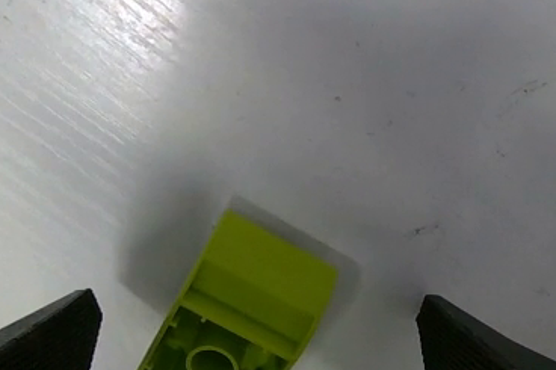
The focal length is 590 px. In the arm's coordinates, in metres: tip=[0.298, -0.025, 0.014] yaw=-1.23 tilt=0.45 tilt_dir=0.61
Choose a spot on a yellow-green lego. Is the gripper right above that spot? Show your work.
Yellow-green lego: at (245, 313)
Spot straight below the gripper: (255, 303)
Offset right in the image ~ -0.001 m
Offset up in the image ~ 0.003 m
Image right, in the arm's axes = (cos(yaw), sin(yaw)) = (cos(-1.23), sin(-1.23)) = (0.334, -0.942)
Image up, in the arm's axes = (-sin(yaw), cos(yaw)) = (0.942, 0.334)
Move = offset right * image right + offset up * image up = -0.001 * (0.334, -0.942) + 0.003 * (0.942, 0.334) = (0.002, 0.002) m
Target = tip + move = (0.298, -0.025) + (0.002, 0.002) = (0.300, -0.023) m
Distance to move = sqrt(0.002**2 + 0.002**2) = 0.003 m
Lined up (within 0.02 m)? 0.003 < 0.02, so yes
